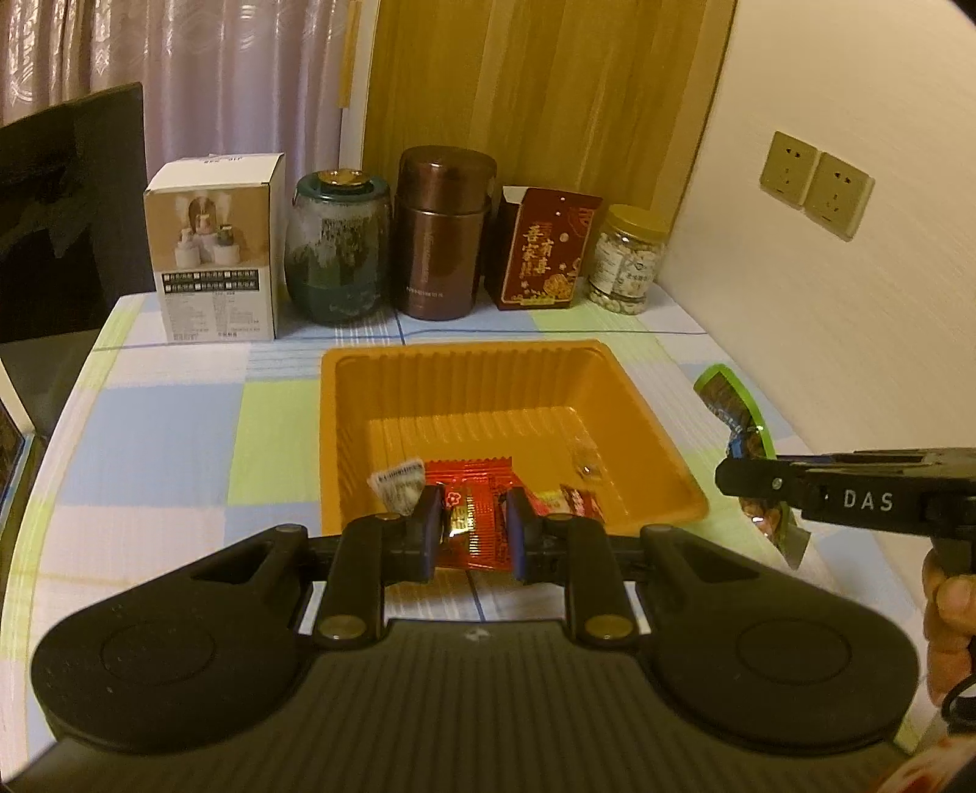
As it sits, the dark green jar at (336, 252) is 16.0 centimeters tall.
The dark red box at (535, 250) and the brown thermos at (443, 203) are 13.6 centimeters apart.
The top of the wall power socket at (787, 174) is 32.8 centimeters above the table.
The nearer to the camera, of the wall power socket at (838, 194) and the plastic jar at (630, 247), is the wall power socket.
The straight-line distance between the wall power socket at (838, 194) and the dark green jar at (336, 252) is 59.5 centimeters.
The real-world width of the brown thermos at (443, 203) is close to 10.1 centimeters.
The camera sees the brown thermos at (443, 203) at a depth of 46.1 centimeters.
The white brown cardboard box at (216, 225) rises 18.6 centimeters from the table.
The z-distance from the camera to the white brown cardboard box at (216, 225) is 36.5 centimeters.
